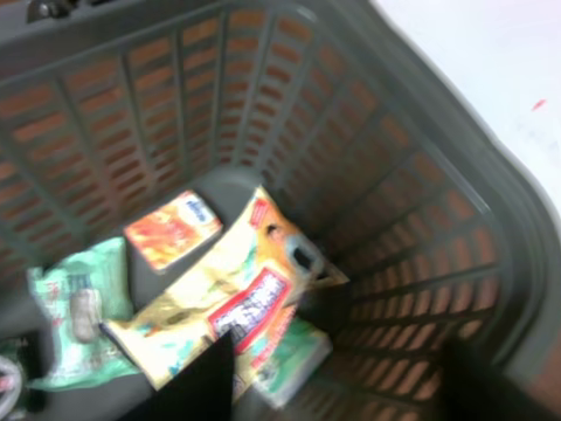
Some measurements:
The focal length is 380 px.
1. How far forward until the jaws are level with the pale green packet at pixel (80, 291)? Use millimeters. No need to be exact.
Roughly 190 mm.
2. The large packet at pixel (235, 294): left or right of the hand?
Left.
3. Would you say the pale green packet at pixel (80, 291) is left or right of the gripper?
Left.
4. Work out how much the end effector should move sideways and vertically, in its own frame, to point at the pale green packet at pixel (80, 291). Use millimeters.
Left: 221 mm, down: 133 mm.
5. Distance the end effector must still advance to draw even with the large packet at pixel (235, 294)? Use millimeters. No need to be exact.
Roughly 219 mm.
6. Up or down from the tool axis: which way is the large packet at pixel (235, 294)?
Down.
